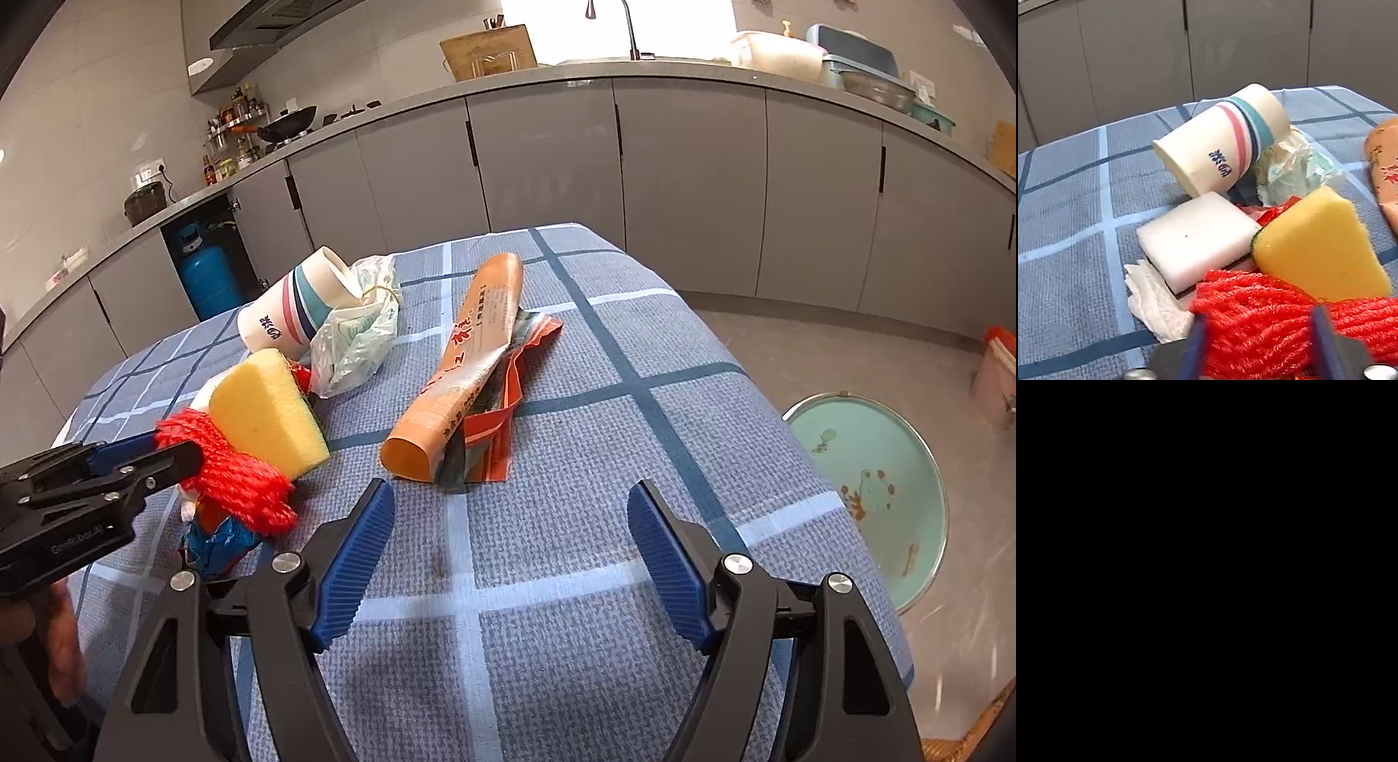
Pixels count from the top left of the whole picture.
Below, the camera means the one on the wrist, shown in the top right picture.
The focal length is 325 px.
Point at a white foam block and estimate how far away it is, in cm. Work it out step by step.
Pixel: (1197, 231)
Edge pixels: (1153, 264), (1244, 212)
Apparent size = √((1244 - 1153)² + (264 - 212)²) = 105 px
Real size ≈ 5.7 cm
Distance from the camera = focal length · real size / apparent size = 325 · 5.7 / 105 = 17.6 cm
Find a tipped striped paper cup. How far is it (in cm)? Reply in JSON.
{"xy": [1223, 142], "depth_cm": 20.4}
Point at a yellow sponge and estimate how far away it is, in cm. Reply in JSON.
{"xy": [1323, 242], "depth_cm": 14.2}
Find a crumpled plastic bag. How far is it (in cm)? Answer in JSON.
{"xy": [1297, 168], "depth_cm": 21.9}
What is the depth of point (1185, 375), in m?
0.079
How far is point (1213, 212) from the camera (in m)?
0.183
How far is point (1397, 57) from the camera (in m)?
0.991
